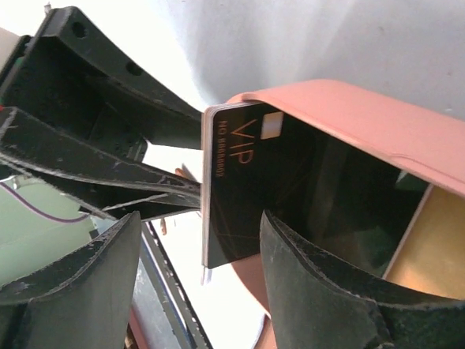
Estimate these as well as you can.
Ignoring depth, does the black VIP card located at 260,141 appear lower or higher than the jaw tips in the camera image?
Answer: higher
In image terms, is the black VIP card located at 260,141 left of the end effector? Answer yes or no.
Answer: no
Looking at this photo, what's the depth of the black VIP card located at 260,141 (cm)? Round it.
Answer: 14 cm
